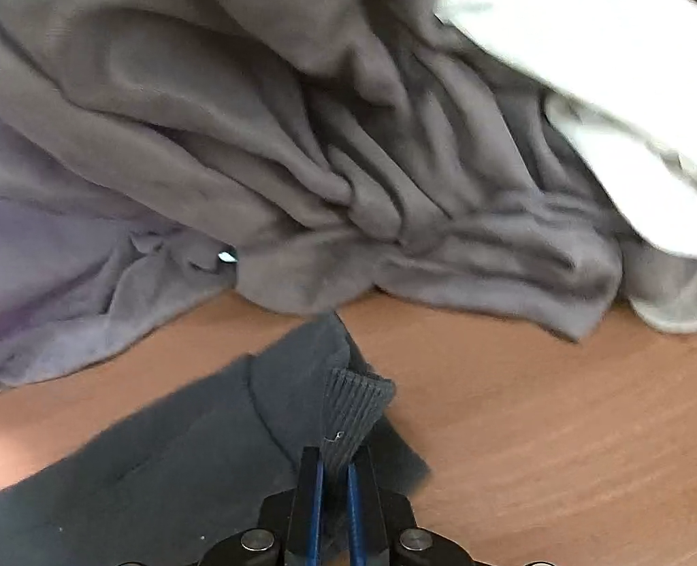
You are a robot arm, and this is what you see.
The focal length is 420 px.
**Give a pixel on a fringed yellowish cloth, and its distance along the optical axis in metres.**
Not in this picture.

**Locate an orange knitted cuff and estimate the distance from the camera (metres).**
Not visible.

**Need depth of the ribbed cuff from the camera.**
0.109 m.

